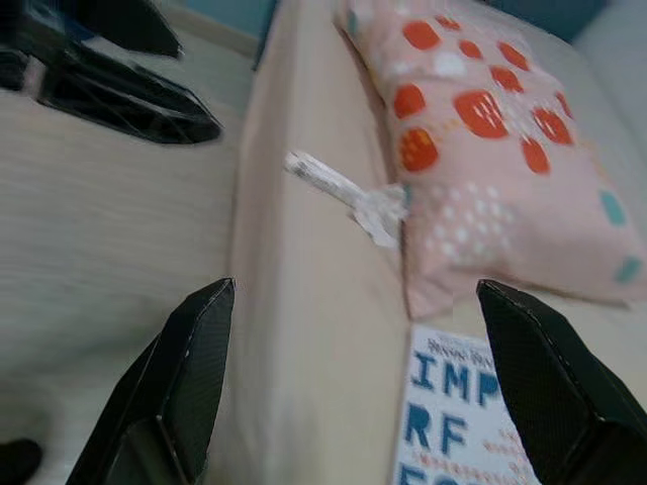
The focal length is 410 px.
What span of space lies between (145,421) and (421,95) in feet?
2.01

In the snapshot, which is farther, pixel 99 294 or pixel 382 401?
pixel 99 294

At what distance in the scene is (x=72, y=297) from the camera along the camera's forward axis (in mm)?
841

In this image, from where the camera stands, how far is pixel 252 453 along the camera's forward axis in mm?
398

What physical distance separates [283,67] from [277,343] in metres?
0.54

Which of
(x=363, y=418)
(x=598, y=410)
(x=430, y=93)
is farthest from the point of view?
(x=430, y=93)

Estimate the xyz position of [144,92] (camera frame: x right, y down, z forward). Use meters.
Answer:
(-0.084, -0.071, 0.194)

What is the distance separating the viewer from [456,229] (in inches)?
20.16

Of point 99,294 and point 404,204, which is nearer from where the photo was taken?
point 404,204

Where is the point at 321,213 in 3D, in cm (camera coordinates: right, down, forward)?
(-0.3, -4.0, 56.2)

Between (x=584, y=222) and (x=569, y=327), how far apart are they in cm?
57.5

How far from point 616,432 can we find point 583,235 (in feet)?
1.96

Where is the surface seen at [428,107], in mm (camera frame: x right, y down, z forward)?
(147, -193, 589)

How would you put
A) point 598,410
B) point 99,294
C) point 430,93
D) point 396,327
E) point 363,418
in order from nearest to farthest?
1. point 598,410
2. point 363,418
3. point 396,327
4. point 430,93
5. point 99,294

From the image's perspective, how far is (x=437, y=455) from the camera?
42.1 centimetres

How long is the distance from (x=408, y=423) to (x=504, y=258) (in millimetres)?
253

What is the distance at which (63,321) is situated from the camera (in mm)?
829

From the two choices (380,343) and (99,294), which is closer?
(380,343)

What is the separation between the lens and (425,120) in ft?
1.91

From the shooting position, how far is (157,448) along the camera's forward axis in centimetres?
6.9

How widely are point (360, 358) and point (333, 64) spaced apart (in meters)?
0.53

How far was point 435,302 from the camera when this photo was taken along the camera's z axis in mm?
531

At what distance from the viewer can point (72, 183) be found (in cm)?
92.7
